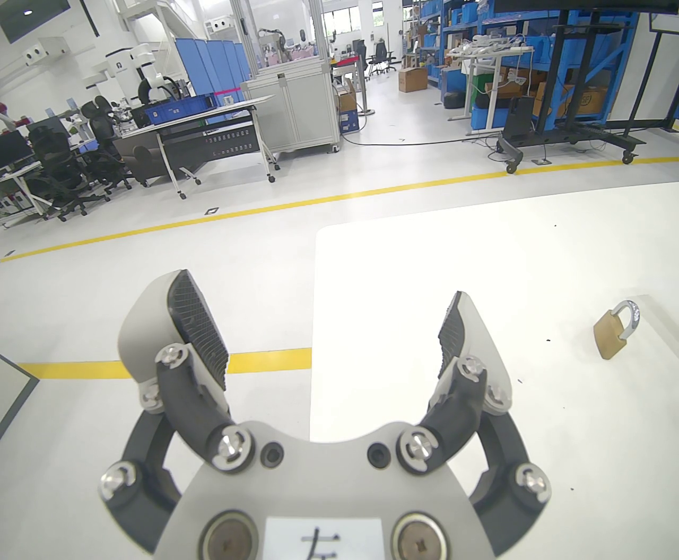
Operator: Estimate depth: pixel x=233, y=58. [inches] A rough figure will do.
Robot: About 209in.
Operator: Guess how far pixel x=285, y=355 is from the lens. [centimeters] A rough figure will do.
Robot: About 115cm.
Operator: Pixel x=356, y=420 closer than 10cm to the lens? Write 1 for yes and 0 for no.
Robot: 0
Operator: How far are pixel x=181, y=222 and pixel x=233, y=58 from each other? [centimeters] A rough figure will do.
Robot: About 529cm.
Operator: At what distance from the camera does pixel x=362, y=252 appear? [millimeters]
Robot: About 446mm.
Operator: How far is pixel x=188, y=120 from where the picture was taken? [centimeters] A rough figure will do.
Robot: About 225cm.
